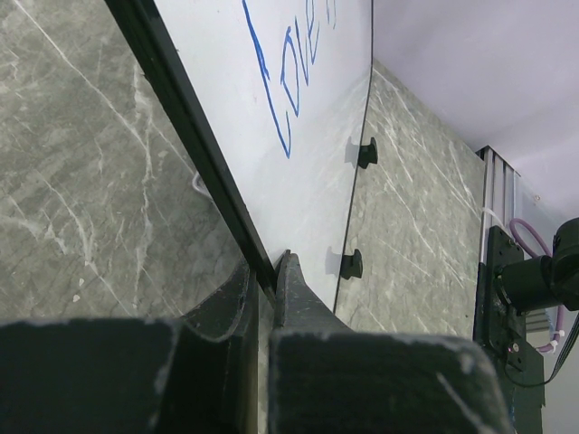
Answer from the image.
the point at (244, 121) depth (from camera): 4.1 inches
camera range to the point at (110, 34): 12.5 inches
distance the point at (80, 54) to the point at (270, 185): 10.5 inches
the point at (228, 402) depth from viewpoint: 2.4 inches
